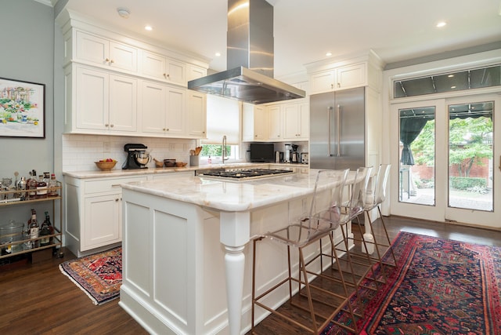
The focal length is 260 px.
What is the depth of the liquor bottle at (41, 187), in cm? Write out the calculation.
Endpoints: (44, 173), (42, 198)
True size ≈ 25.6 cm
Size in the image = √((44 − 42)² + (198 − 173)²) = 25 px
Distance from the camera = focal length × true size / size in the image = 260 × 25.6 / 25 = 266.2 cm
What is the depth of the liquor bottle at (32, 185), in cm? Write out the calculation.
Endpoints: (32, 169), (32, 198)
True size ≈ 30.2 cm
Size in the image = 198 − 169 = 29 px
Distance from the camera = focal length × true size / size in the image = 260 × 30.2 / 29 = 270.8 cm
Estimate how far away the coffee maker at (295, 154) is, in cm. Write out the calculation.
Endpoints: (295, 144), (295, 163)
True size ≈ 39.2 cm
Size in the image = 163 − 144 = 19 px
Distance from the camera = focal length × true size / size in the image = 260 × 39.2 / 19 = 536.4 cm
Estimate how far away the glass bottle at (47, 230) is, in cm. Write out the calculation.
Endpoints: (46, 211), (46, 245)
True size ≈ 36.7 cm
Size in the image = 245 − 211 = 34 px
Distance from the camera = focal length × true size / size in the image = 260 × 36.7 / 34 = 280.6 cm
